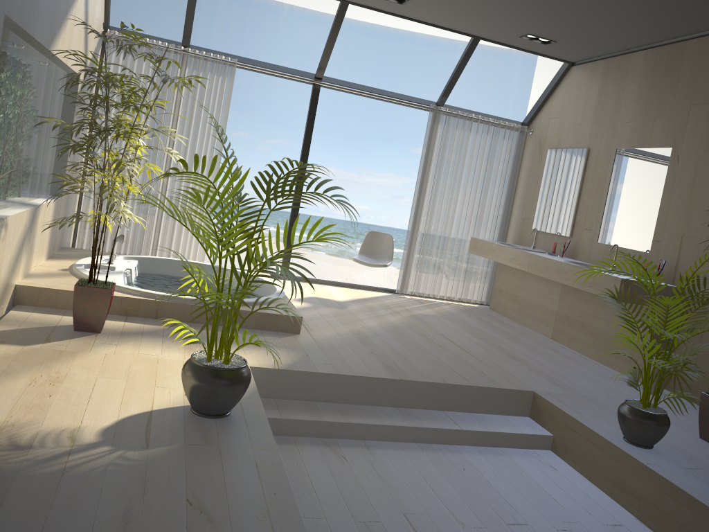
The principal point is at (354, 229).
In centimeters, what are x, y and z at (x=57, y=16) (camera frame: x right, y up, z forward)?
(-181, 130, 374)

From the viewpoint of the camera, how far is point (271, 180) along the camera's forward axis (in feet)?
8.91

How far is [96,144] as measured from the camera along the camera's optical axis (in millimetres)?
3404

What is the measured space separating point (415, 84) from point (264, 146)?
444cm

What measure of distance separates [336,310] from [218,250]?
291cm

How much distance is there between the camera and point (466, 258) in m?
6.90

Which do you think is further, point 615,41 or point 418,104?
point 418,104

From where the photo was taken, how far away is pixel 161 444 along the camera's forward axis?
90.6 inches

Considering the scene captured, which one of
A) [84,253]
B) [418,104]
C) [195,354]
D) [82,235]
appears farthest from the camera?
[418,104]

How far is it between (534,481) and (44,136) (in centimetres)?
372

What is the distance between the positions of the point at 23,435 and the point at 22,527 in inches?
22.7

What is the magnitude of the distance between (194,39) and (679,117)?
13.1m

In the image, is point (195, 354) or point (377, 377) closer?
point (195, 354)

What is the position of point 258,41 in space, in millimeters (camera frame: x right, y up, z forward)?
(-2513, 4923, 16059)

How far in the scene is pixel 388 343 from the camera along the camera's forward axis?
14.7ft

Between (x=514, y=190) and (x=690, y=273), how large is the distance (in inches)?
102

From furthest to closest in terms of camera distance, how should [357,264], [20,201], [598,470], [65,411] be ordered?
[357,264], [20,201], [598,470], [65,411]

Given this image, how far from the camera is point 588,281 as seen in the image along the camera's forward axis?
15.9 feet

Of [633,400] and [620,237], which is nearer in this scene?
[633,400]

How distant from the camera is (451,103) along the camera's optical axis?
55.1 ft

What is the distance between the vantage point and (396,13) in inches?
227

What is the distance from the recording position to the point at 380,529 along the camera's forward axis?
2.48 meters

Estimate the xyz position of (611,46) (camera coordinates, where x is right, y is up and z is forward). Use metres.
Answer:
(2.34, 1.66, 5.59)
